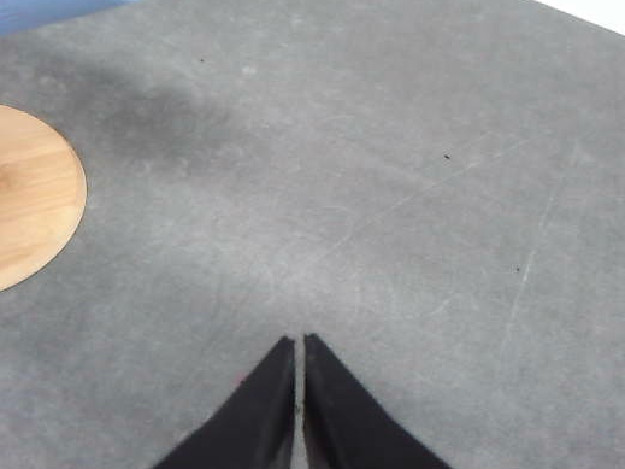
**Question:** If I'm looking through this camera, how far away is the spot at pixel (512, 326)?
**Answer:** About 39.5cm.

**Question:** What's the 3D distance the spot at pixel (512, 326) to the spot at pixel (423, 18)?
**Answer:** About 33.8cm.

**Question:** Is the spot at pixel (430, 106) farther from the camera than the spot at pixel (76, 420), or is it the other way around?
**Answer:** The spot at pixel (430, 106).

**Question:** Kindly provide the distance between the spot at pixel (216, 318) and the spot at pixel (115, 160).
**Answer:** About 14.1cm.

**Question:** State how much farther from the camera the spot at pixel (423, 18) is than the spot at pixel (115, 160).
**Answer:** About 17.7cm.

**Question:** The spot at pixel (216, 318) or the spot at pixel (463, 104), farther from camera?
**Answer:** The spot at pixel (463, 104).

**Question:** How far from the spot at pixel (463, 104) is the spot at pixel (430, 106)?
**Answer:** About 3.5cm.

